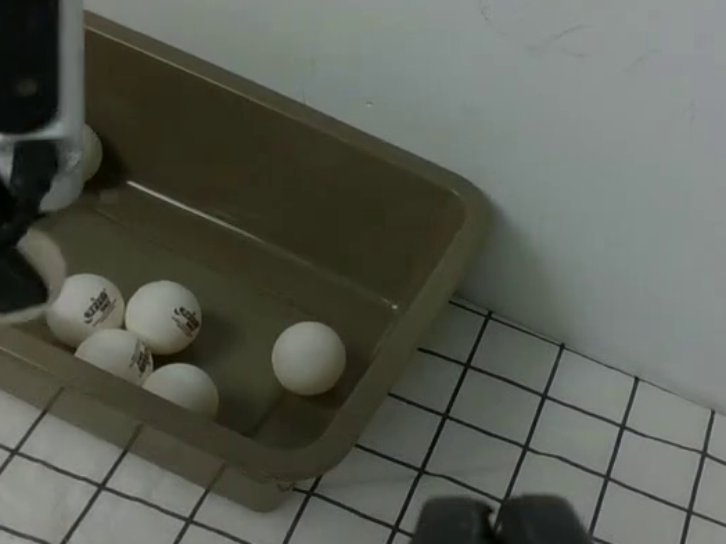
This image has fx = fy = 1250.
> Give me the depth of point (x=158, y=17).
730 mm
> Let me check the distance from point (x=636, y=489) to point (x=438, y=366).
132 mm
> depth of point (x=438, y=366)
727 mm
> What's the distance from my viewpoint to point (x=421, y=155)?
707 mm
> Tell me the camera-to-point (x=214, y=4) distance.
705 mm
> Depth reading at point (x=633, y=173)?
649 mm
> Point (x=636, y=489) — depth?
688 mm
